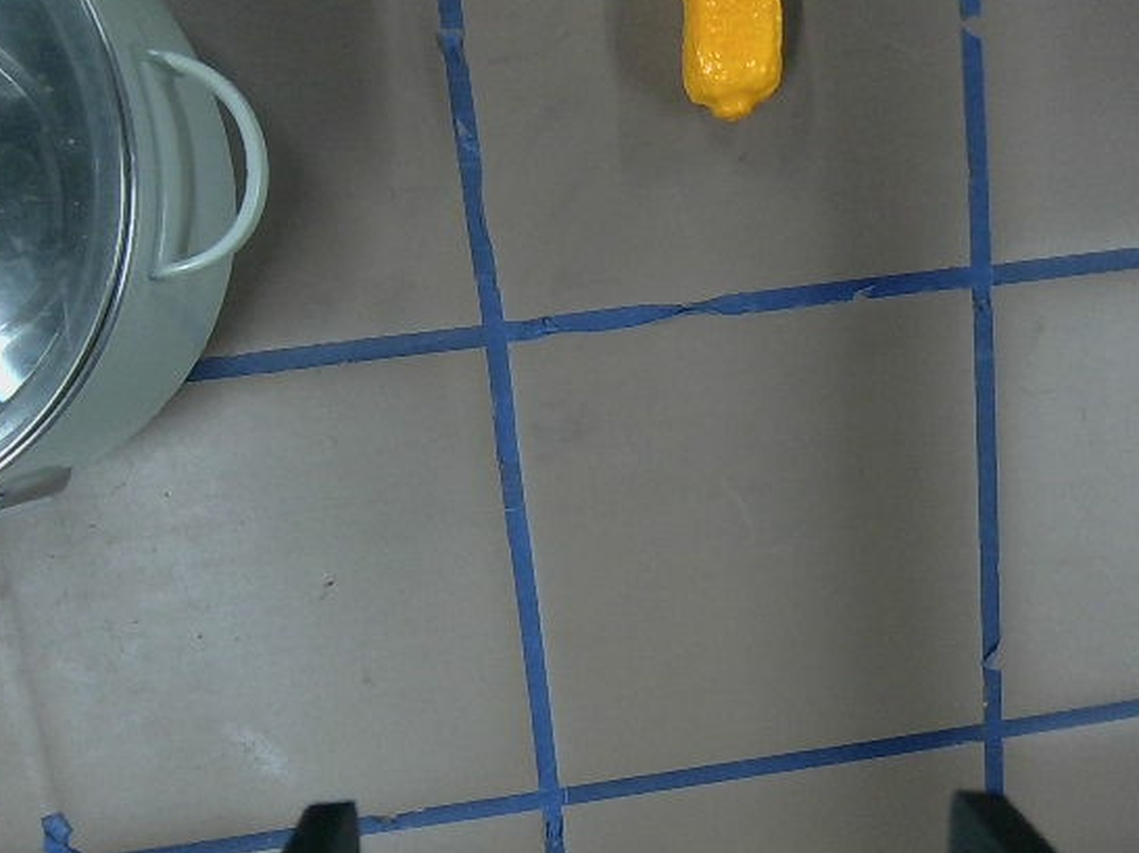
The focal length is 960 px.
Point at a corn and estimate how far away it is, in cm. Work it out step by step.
Position in the image: (731, 5)
Edges: (683, 44), (781, 44)
Size in the image = 781 - 683 = 98 px
Actual size: about 4.1 cm
Distance from the camera = focal length * actual size / size in the image = 960 * 4.1 / 98 = 40.2 cm
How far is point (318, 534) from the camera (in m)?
0.458
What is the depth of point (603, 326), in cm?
45.3
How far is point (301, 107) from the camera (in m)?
0.423
